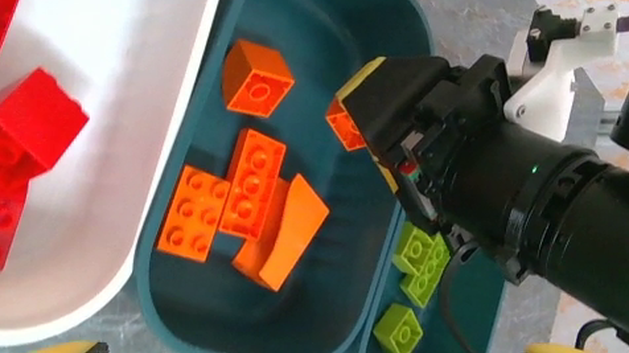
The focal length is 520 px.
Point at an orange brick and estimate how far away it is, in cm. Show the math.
Position in the image: (257, 156)
Opposite edges: (236, 234), (264, 135)
Size in the image = sqrt((264 - 236)^2 + (234 - 135)^2) = 103 px
Real size: about 6.4 cm
Depth = focal length * real size / size in the image = 520 * 6.4 / 103 = 32.3 cm
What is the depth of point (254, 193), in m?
0.324
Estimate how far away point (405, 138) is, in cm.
25.1
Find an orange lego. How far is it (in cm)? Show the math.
Position in the image: (257, 74)
Opposite edges: (246, 112), (267, 48)
Size in the image = sqrt((267 - 246)^2 + (112 - 48)^2) = 67 px
Real size: about 4.1 cm
Depth = focal length * real size / size in the image = 520 * 4.1 / 67 = 31.8 cm
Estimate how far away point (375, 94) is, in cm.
27.1
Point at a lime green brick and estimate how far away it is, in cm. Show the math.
Position in the image: (398, 332)
Opposite edges: (386, 349), (412, 313)
Size in the image = sqrt((412 - 386)^2 + (349 - 313)^2) = 44 px
Real size: about 3.7 cm
Depth = focal length * real size / size in the image = 520 * 3.7 / 44 = 43.7 cm
